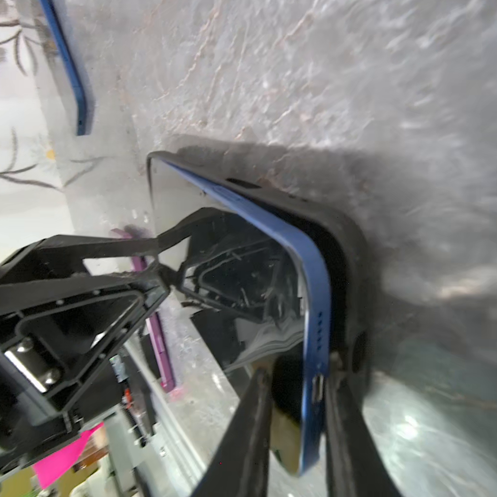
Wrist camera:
Q1. I need the distance between the fingertips and the phone seen at (259, 301).
A: 0.5 inches
B: 0.1 inches
C: 1.0 inches
D: 0.2 inches
A1. C: 1.0 inches

